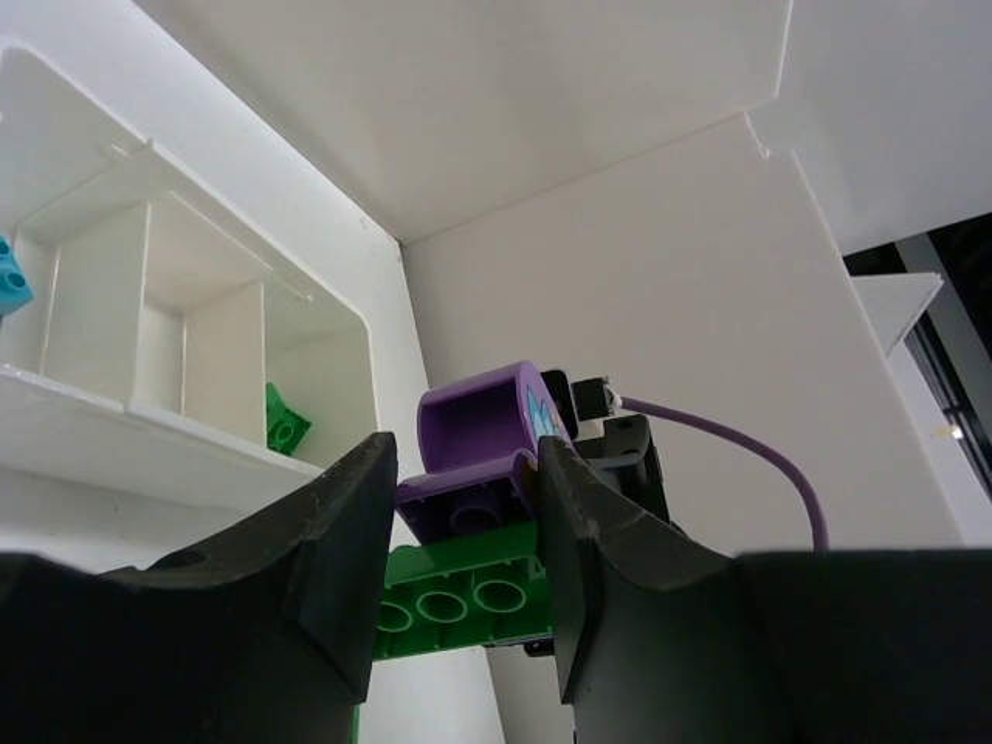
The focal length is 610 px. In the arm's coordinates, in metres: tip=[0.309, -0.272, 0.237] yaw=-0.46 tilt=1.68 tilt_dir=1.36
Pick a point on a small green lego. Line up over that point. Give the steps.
Small green lego: pixel (459, 592)
Where the gripper would land: (452, 454)
Gap right in the image ≈ 0.025 m
Gap up in the image ≈ -0.022 m
Image right, in the arm's axes = (cos(yaw), sin(yaw)) = (cos(-0.46), sin(-0.46)) = (0.896, -0.444)
Image up, in the arm's axes = (-sin(yaw), cos(yaw)) = (0.444, 0.896)
Move = gap right · image right + gap up · image up = 0.025 · (0.896, -0.444) + (-0.022) · (0.444, 0.896) = (0.013, -0.031) m
New position = tip + move = (0.309, -0.272) + (0.013, -0.031) = (0.322, -0.303) m
Distance to move = √(0.013² + (-0.031)²) = 0.034 m
Lined up before the move (within 0.02 m)? 0.034 ≥ 0.02, so no
